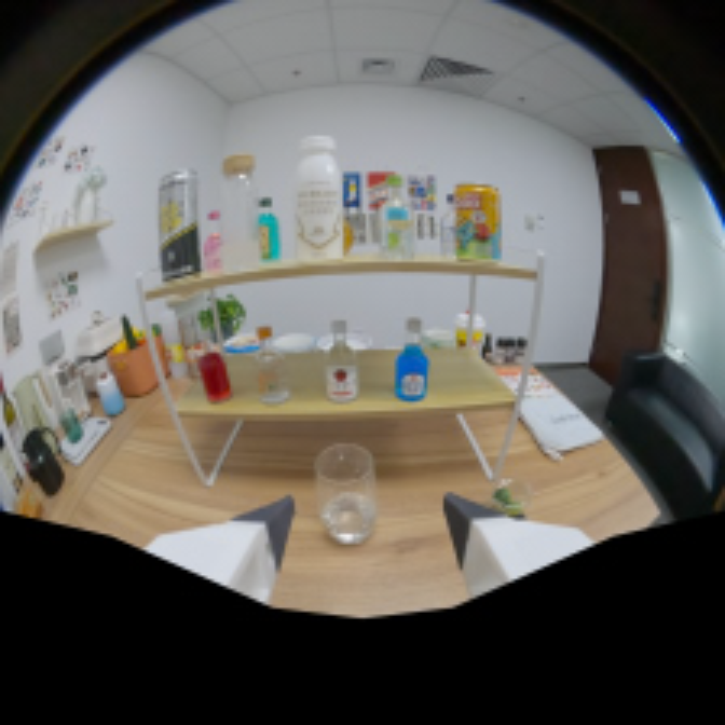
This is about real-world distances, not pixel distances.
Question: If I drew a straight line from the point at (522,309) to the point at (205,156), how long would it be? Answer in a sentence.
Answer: distance from the point at (522,309) to the point at (205,156) is roughly 280.6 centimetres

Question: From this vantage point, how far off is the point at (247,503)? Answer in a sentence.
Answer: The distance from the camera to the point at (247,503) is 37.5 centimetres.

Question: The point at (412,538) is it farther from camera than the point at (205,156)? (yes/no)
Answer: no

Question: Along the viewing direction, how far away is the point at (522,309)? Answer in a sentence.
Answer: Relative to the camera, the point at (522,309) sits at a depth of 215.2 centimetres.

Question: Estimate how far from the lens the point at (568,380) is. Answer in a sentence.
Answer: Relative to the camera, the point at (568,380) sits at a depth of 219.5 centimetres.

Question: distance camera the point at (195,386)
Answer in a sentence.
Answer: In this image, the depth of the point at (195,386) is roughly 39.3 centimetres.

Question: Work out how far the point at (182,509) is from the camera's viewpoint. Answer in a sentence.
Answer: The photo places the point at (182,509) at a depth of 34.1 centimetres.

